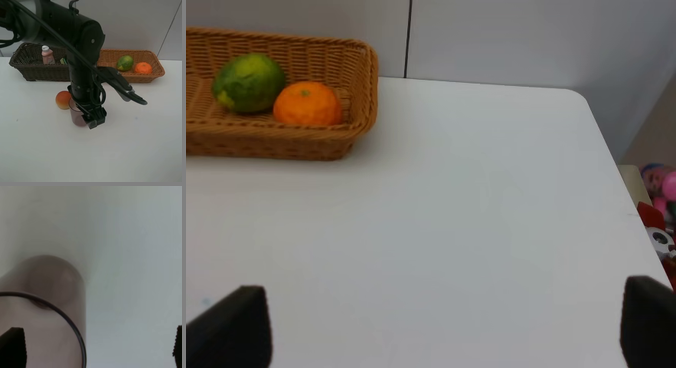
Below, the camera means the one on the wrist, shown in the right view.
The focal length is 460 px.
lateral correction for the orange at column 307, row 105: Left by 13.8 centimetres
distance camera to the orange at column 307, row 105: 51.0 centimetres
